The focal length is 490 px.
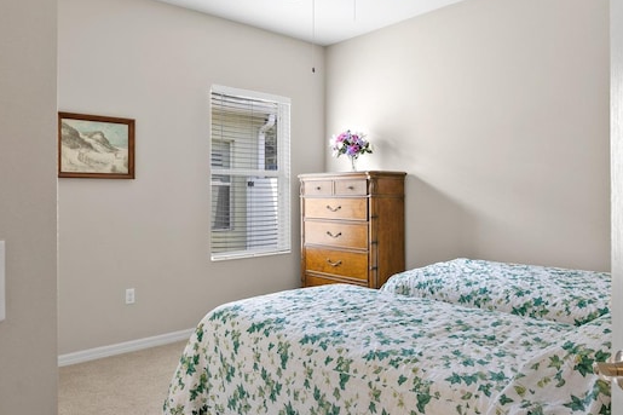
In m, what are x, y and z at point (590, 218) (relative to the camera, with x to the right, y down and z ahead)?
(1.90, 0.07, 3.37)

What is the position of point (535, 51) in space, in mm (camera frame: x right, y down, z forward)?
(1662, -1161, 3615)

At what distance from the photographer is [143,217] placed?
3.89 metres

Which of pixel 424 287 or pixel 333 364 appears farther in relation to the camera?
pixel 424 287

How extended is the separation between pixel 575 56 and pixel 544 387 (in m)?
2.83

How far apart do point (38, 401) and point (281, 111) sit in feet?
13.9

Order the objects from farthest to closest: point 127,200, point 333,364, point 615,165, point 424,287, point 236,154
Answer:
point 236,154
point 127,200
point 424,287
point 333,364
point 615,165

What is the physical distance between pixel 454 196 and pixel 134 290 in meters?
2.73

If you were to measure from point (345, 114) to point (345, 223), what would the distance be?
4.44ft

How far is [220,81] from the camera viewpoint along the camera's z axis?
4.34 meters

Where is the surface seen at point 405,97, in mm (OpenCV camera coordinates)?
(871, -1019, 4489)

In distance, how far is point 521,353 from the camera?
1730mm

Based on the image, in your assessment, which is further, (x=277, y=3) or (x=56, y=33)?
(x=277, y=3)

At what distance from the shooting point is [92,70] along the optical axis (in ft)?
11.7

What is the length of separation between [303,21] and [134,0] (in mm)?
1465

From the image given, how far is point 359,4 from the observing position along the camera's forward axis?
4031mm

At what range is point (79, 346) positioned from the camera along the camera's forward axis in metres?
3.59

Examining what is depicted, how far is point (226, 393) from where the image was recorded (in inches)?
87.3

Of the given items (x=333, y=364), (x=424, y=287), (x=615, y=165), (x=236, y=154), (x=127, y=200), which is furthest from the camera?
(x=236, y=154)

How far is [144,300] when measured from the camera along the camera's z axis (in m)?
3.93

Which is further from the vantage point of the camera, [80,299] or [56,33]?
[80,299]

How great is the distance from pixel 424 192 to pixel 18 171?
3862mm

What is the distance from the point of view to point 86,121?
3.55m
